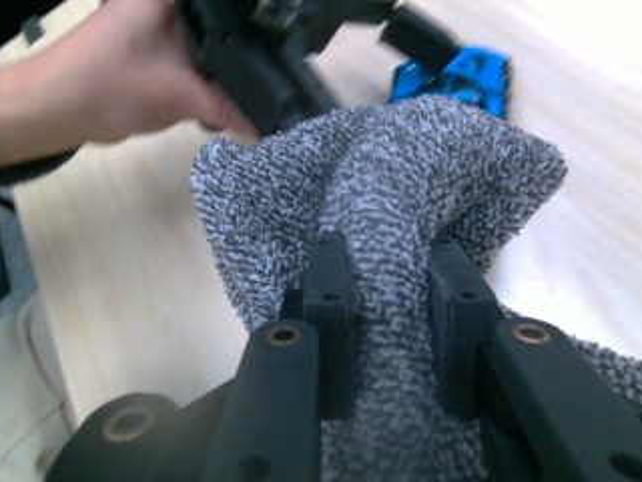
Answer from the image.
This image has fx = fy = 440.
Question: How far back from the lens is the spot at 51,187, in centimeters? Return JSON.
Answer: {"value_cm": 35.5}

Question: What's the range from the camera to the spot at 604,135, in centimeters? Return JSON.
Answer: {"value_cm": 22.2}

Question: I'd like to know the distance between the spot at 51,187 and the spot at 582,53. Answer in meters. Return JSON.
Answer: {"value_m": 0.389}

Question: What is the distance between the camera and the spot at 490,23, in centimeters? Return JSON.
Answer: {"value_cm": 28.0}

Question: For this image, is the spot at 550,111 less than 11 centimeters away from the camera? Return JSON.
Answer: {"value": false}

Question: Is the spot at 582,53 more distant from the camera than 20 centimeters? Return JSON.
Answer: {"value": true}

